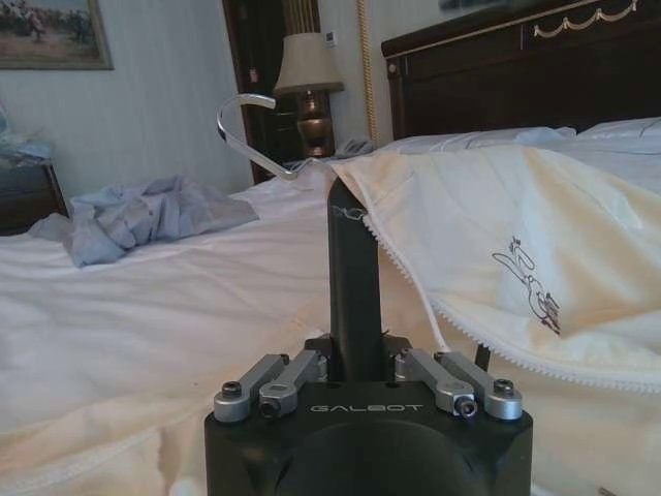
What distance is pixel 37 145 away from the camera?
2.29m

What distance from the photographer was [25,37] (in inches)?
100.16

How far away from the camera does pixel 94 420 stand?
278 mm

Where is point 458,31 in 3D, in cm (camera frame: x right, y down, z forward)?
(58.0, -102.5, 186.2)

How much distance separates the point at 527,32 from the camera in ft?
5.45

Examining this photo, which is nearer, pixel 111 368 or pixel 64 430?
pixel 64 430

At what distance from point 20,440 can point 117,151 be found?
3.17 m

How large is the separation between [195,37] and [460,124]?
2366 millimetres

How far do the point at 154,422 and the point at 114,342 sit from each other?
16.1 centimetres

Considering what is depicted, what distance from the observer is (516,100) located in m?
1.77

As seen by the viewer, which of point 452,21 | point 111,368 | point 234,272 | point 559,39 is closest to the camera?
point 111,368

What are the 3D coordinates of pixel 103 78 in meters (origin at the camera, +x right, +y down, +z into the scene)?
(-1.619, -1.246, 2.858)

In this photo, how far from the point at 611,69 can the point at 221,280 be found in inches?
66.29

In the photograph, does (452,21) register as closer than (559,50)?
No

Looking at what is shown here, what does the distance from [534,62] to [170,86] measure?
8.600ft

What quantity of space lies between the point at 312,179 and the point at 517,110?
103.3 centimetres

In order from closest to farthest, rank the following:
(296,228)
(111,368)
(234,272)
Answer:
(111,368)
(234,272)
(296,228)

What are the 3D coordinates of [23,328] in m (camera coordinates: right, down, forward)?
(-0.353, 0.085, 0.461)

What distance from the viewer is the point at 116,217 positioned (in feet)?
2.62

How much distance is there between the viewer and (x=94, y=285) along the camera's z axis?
23.55 inches

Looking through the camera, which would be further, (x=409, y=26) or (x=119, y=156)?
(x=119, y=156)

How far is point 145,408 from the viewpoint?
288mm

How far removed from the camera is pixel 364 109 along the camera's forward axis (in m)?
2.49
